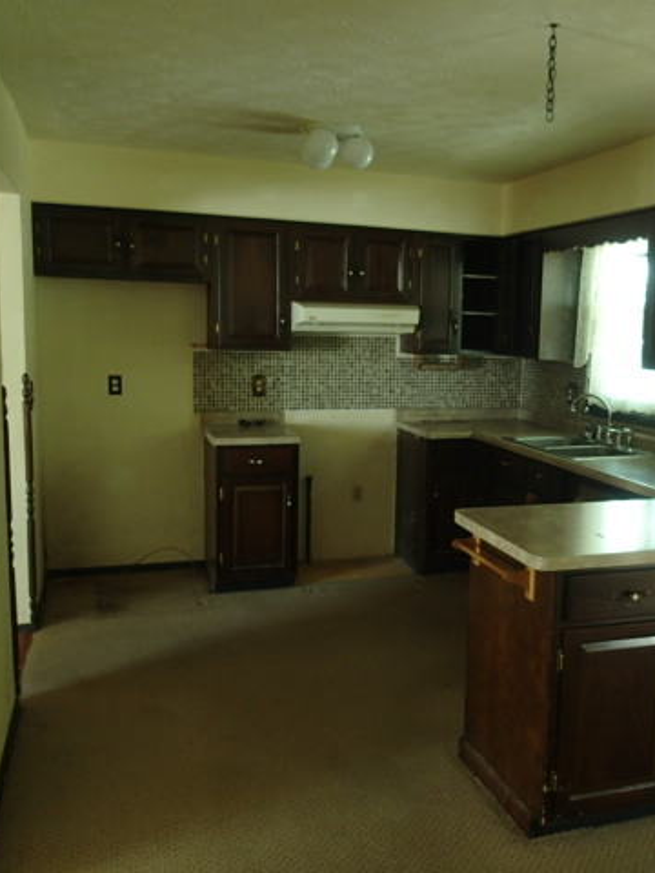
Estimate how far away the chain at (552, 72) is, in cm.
258.1
